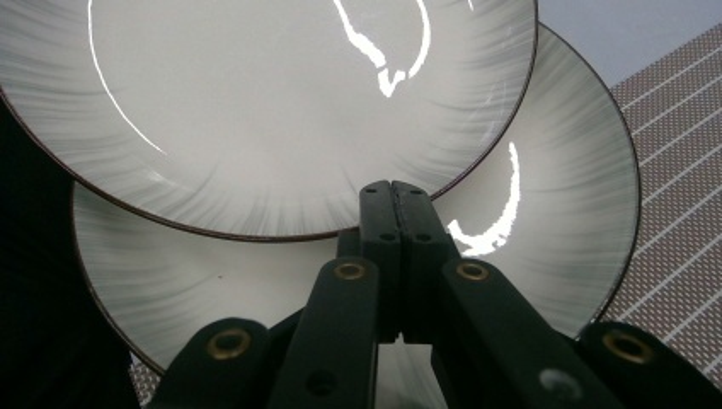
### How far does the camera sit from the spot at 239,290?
About 11.5 cm from the camera.

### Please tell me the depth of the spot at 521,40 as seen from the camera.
I'd estimate 14.0 cm.

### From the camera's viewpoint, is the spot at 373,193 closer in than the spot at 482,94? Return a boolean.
true

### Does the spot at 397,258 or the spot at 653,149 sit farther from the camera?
The farther one is the spot at 653,149.

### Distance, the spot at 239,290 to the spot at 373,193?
roughly 5.3 cm

